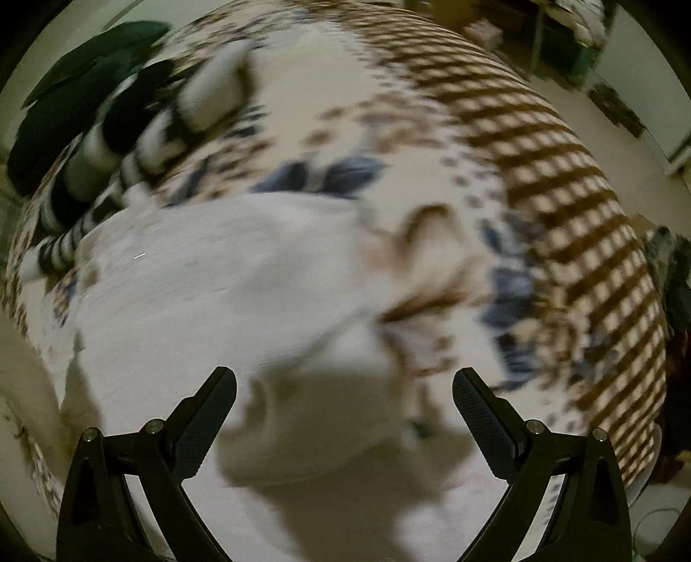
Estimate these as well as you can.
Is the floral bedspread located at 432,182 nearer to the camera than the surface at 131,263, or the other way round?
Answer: the floral bedspread located at 432,182
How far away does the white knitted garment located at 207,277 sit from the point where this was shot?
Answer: roughly 20.1 centimetres
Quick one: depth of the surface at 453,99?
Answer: roughly 19.8 centimetres
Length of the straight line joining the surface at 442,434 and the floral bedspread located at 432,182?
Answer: roughly 18.8 centimetres
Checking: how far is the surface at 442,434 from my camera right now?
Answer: roughly 15.9 centimetres
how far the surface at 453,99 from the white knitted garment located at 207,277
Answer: roughly 28.9 centimetres
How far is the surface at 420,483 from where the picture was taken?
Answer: roughly 15.3 centimetres
